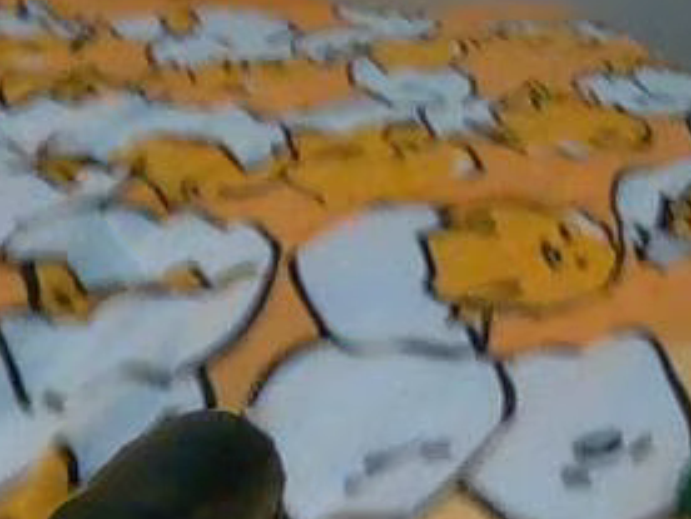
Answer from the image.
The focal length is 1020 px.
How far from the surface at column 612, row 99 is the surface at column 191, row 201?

38.5 centimeters.

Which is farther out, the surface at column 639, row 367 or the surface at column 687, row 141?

The surface at column 687, row 141.

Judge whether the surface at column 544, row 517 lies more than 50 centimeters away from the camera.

No.

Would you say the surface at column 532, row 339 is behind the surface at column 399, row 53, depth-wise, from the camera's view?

No.

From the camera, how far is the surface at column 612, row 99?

82.4 centimeters.

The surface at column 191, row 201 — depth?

60.2 centimeters.

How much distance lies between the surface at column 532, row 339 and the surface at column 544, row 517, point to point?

13.3 centimeters.

